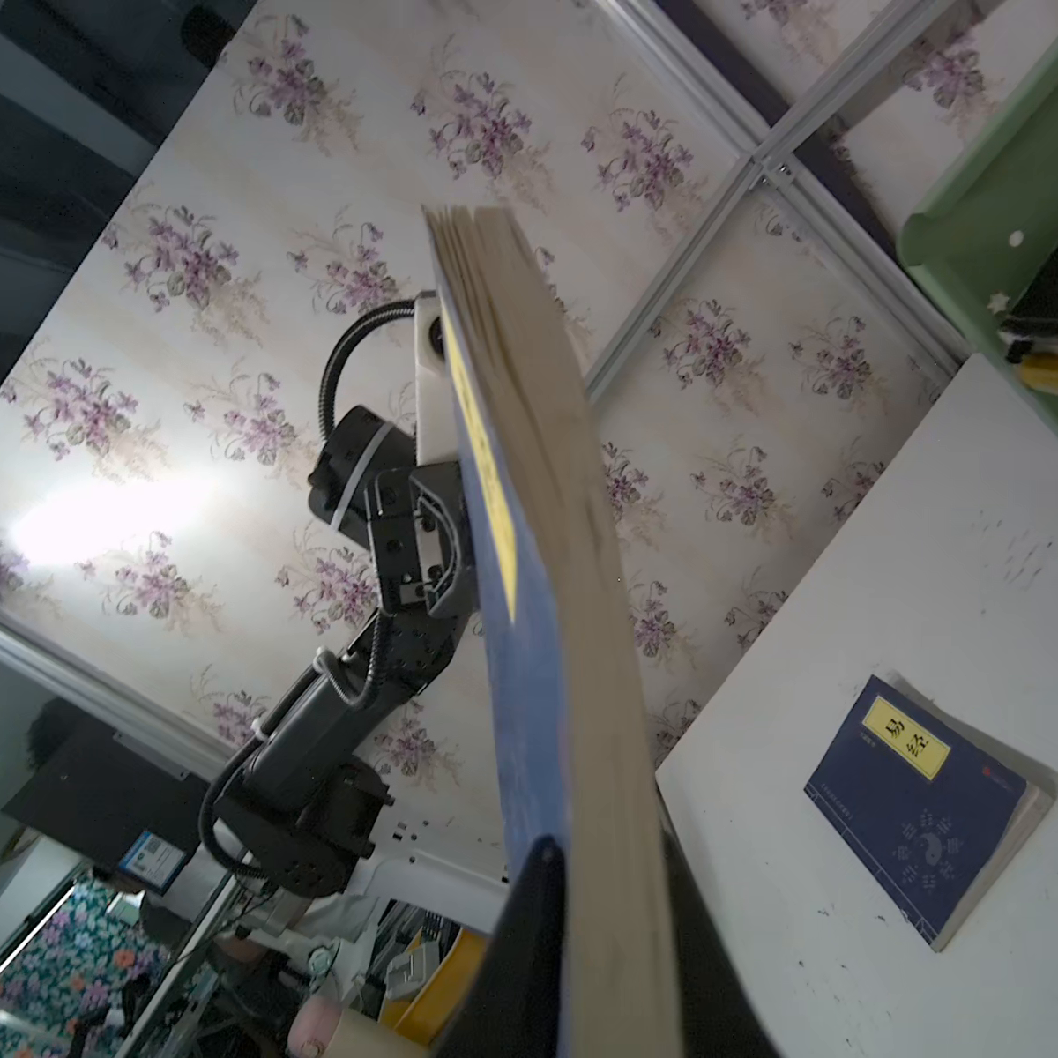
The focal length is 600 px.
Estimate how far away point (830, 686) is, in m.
0.668
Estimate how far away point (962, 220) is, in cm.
26.2
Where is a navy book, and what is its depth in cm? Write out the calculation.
Pixel: (928, 806)
Endpoints: (827, 751), (995, 875)
Apparent size = √((995 − 827)² + (875 − 751)²) = 209 px
Real size ≈ 17.6 cm
Depth = focal length × real size ÷ apparent size = 600 × 17.6 ÷ 209 = 50.5 cm
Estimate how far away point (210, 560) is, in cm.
77.5
